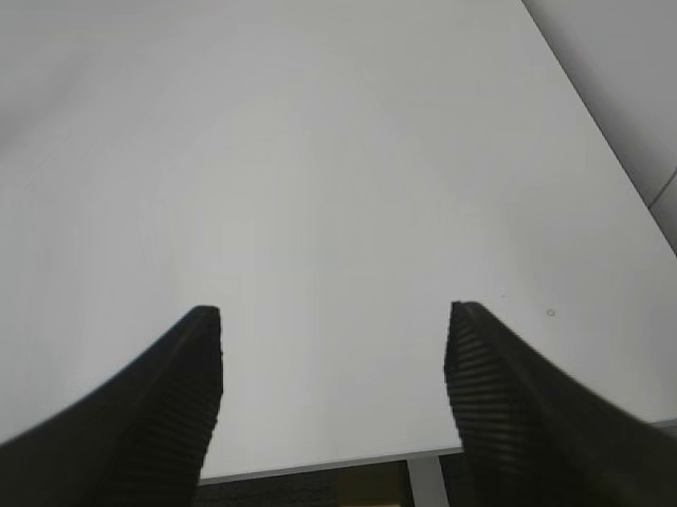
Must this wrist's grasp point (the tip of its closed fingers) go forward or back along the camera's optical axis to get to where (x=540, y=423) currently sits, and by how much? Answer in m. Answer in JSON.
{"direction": "back", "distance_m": 0.047}

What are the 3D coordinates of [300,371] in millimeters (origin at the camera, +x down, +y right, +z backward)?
(94, -28, -356)

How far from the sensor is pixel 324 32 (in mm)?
594

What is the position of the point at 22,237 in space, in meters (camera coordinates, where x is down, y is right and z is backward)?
(0.003, -0.258, -0.424)

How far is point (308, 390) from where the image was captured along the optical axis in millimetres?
348

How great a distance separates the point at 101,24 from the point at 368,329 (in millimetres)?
477

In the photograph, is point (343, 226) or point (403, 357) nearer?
point (403, 357)

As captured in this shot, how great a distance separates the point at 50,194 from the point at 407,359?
33.2 cm

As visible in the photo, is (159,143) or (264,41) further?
(264,41)

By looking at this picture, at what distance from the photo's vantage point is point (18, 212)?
1.438 feet

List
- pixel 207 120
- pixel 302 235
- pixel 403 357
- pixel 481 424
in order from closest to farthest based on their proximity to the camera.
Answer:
1. pixel 481 424
2. pixel 403 357
3. pixel 302 235
4. pixel 207 120

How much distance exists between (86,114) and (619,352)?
505 millimetres

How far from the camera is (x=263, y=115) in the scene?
0.51 metres

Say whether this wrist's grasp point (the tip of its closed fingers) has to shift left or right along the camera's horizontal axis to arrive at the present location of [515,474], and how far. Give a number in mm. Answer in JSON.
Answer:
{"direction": "right", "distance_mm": 29}

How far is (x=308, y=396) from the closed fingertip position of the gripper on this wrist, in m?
0.24

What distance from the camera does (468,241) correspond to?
0.42 m

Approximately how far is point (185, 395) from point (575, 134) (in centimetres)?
49.6

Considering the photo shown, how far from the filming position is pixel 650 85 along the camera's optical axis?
46.0 cm

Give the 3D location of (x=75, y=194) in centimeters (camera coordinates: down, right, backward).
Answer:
(-3.3, -22.8, -44.9)

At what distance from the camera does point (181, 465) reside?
9.4 cm

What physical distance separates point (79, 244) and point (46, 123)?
159mm

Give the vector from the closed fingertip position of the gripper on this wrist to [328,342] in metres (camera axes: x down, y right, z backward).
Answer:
(0.052, -0.008, -0.247)

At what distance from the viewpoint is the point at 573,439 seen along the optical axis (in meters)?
0.07

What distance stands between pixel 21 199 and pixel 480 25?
20.19 inches

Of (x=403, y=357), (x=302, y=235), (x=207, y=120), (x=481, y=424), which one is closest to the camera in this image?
(x=481, y=424)

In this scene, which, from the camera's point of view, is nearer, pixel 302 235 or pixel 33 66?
pixel 302 235

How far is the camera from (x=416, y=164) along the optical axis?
1.554 ft
